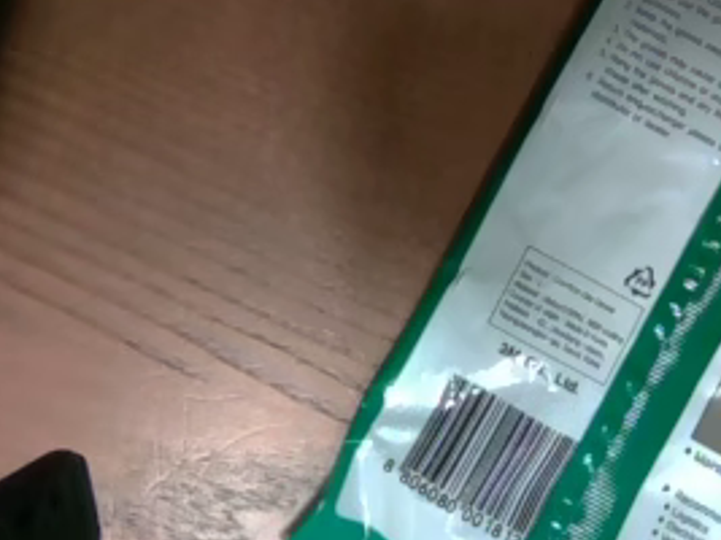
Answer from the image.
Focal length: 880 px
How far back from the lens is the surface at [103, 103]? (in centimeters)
Maybe 24.1 centimeters.

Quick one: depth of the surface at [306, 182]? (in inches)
It's about 9.4 inches away.

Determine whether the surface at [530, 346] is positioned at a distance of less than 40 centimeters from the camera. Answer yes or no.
Yes.

